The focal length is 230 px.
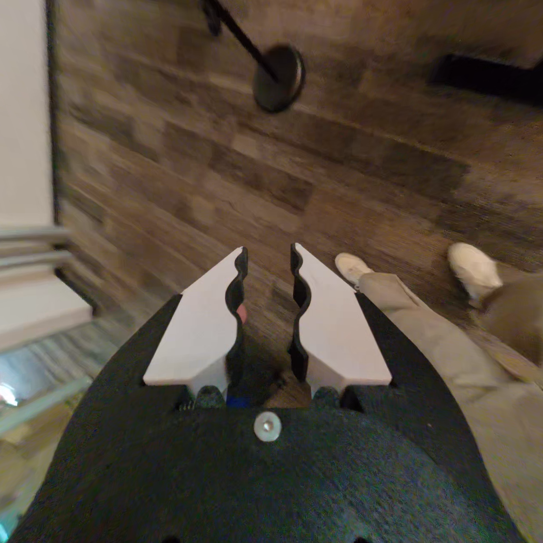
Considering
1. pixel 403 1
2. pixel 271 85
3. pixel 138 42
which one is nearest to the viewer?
pixel 403 1

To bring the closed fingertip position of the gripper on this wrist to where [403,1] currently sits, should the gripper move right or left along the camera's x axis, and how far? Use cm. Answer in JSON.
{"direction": "right", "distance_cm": 45.4}

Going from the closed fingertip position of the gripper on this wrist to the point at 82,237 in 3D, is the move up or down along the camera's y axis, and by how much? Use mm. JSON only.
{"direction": "up", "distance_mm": 291}

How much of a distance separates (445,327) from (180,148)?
1513mm

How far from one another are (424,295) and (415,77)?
2.677ft

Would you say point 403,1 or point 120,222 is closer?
point 403,1

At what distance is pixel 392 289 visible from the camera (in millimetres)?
515

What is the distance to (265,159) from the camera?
1128mm

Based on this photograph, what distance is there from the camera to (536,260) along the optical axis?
775mm

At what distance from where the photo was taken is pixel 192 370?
0.214 ft

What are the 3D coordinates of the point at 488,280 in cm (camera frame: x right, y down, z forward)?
(74.2, 3.1, 77.8)

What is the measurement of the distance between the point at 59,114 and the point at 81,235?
941 mm

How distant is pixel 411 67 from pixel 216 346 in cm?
117.3

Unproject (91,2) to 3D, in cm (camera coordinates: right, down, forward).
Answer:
(-109.5, -163.8, 138.8)

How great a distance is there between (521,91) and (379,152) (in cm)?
39.6

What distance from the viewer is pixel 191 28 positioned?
45.11 inches

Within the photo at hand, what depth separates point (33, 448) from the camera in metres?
2.447

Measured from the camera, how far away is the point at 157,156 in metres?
1.436

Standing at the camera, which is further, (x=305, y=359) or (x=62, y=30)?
(x=62, y=30)

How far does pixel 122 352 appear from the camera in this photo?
2.78 inches

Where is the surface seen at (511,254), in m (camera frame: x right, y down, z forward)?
(0.844, -0.060, 0.800)

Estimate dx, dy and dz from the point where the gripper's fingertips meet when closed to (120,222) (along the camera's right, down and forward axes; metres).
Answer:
(-1.167, -0.361, 1.602)

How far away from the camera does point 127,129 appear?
1.498 metres

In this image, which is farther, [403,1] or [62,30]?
[62,30]

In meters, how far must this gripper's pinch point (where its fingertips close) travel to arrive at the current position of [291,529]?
0.128

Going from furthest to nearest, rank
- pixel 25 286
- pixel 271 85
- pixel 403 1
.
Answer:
pixel 25 286 → pixel 271 85 → pixel 403 1

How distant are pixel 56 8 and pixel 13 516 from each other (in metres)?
5.208
